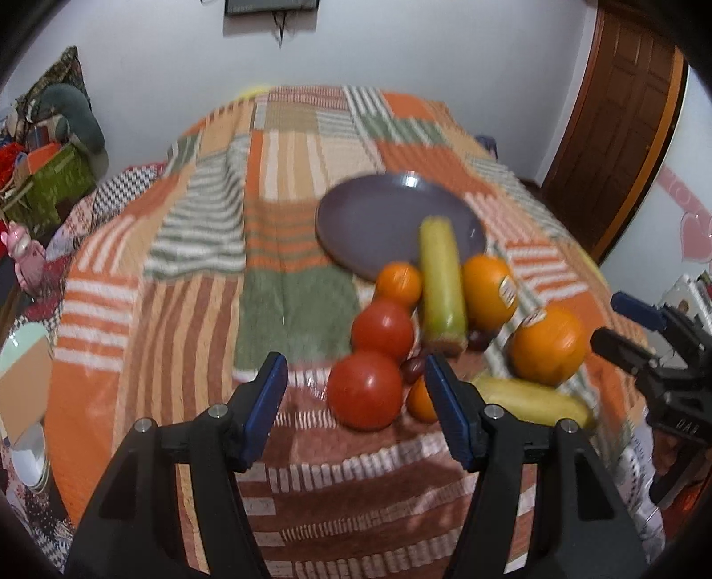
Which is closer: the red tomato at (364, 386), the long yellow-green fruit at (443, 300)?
red tomato
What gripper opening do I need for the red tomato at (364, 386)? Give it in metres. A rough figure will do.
0.04
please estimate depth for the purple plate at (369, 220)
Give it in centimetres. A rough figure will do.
31
